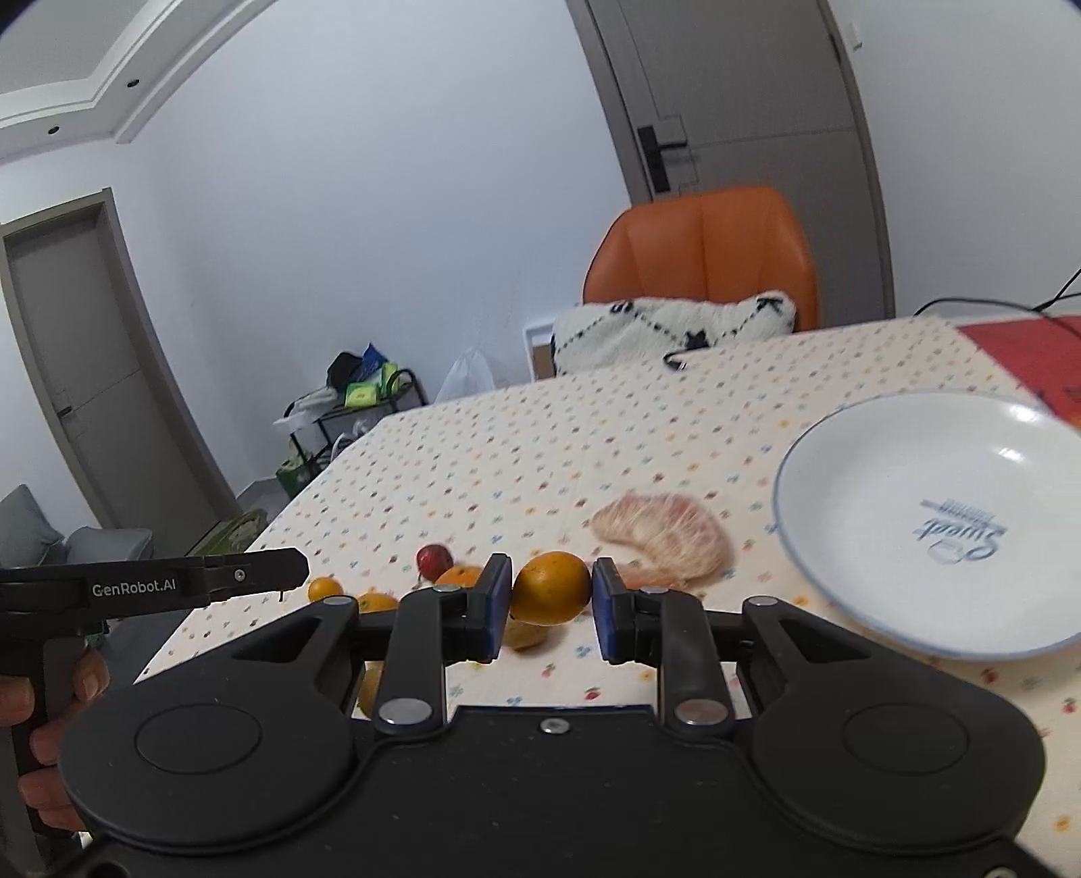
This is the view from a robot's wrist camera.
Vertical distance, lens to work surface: 0.191 metres
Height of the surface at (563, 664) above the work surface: 0.000 metres
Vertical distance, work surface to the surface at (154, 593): 0.135 metres
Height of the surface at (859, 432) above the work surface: 0.030 metres
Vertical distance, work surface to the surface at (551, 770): 0.140 metres
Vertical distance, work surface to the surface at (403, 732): 0.144 metres
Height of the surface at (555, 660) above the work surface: 0.000 metres
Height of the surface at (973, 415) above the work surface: 0.032 metres
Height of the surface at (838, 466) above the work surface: 0.023 metres
